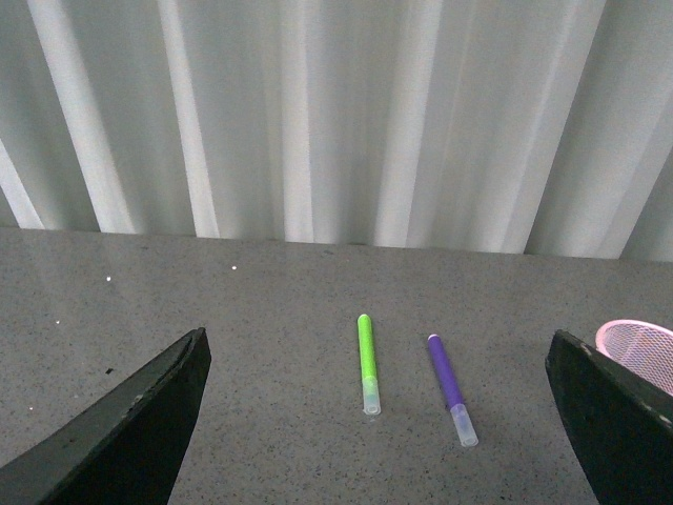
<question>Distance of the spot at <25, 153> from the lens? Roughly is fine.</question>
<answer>61 centimeters</answer>
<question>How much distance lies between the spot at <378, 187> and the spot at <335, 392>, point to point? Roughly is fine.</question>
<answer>34 centimeters</answer>
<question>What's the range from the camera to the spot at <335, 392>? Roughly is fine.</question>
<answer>42 centimeters</answer>
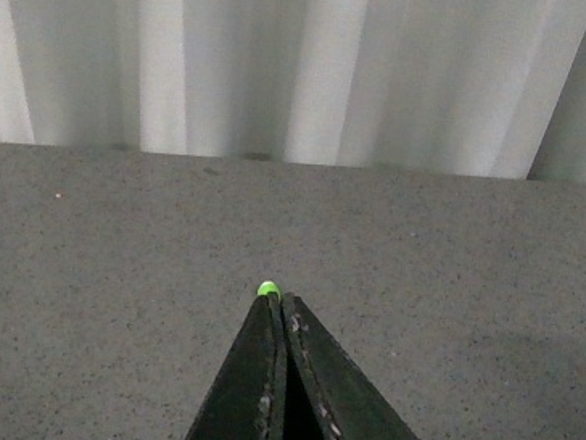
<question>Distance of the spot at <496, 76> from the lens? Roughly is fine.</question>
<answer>60 centimeters</answer>
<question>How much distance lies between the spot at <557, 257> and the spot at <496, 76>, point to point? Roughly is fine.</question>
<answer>17 centimeters</answer>
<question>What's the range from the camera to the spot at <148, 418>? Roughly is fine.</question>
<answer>38 centimeters</answer>
